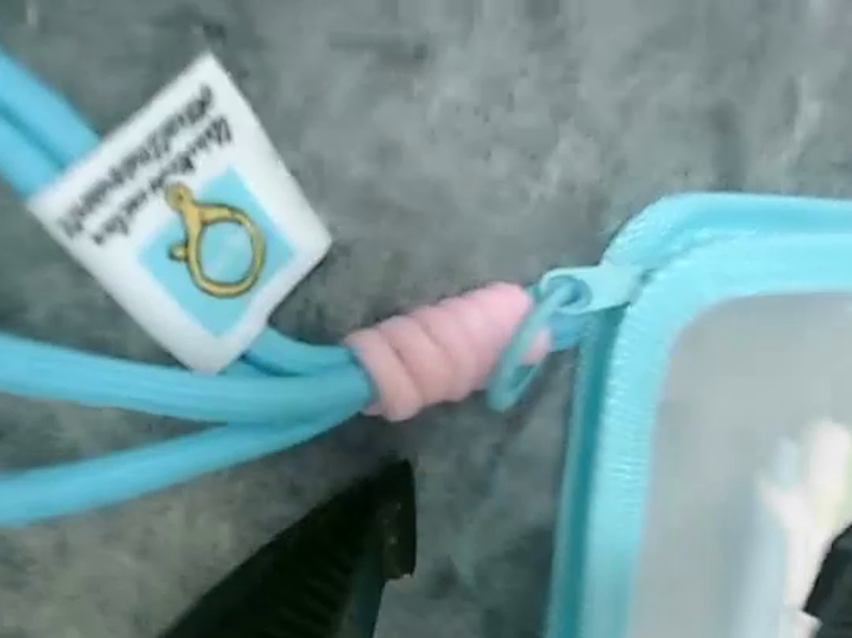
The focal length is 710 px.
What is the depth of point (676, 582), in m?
0.167
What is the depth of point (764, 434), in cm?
16.5
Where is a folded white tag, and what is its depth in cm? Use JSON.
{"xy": [184, 212], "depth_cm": 9.1}
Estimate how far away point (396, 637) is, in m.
0.133
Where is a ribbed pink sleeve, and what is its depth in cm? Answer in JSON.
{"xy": [440, 351], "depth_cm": 11.0}
